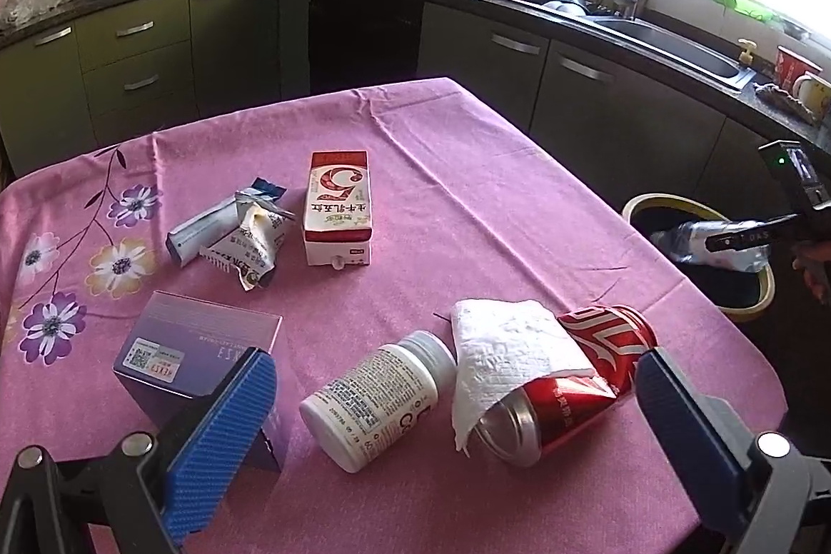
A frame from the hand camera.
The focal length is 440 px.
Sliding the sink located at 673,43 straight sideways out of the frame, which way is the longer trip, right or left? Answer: left
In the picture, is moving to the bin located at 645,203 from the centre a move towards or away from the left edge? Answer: away from
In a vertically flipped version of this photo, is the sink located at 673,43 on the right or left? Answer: right
